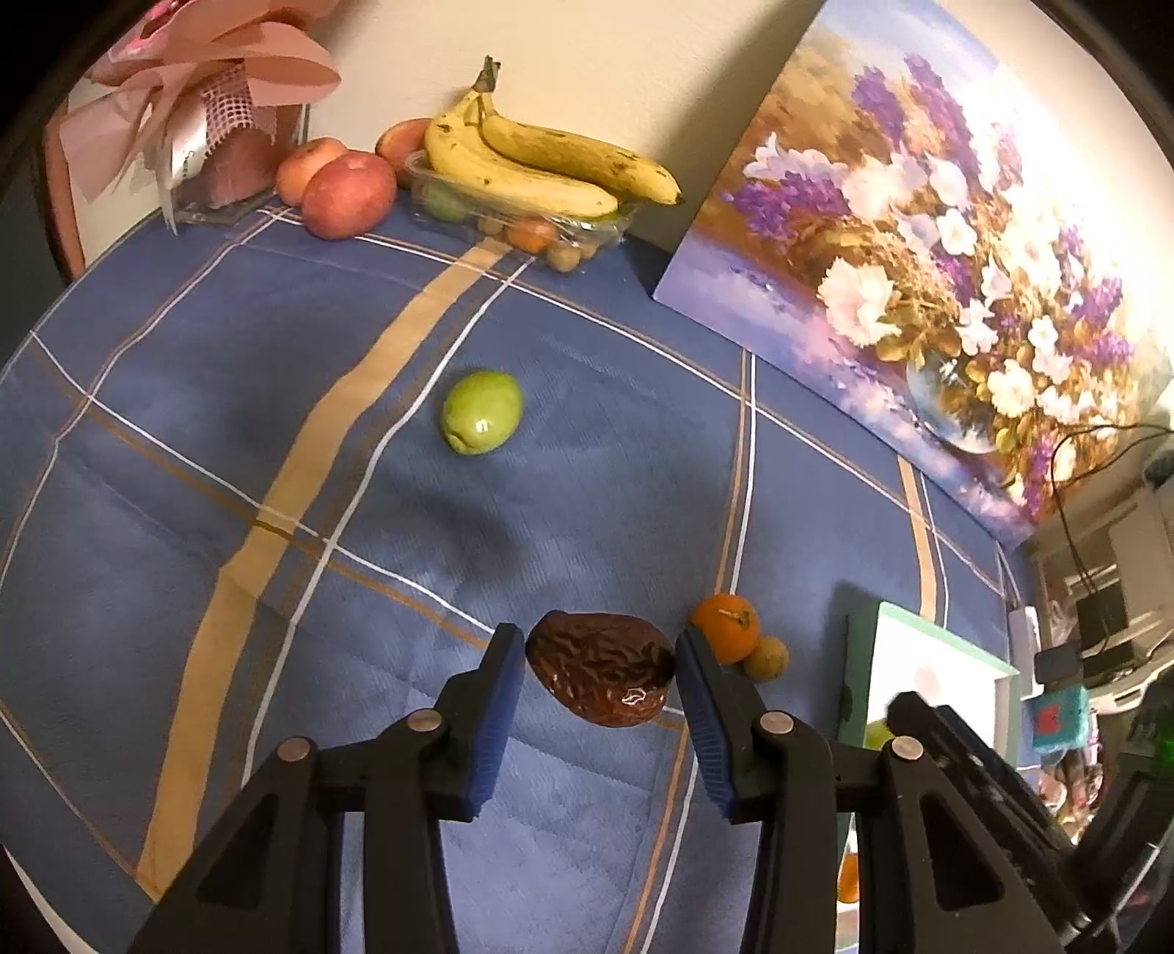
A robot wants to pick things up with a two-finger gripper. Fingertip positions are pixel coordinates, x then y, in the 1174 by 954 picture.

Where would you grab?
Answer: [[425, 411], [536, 433]]

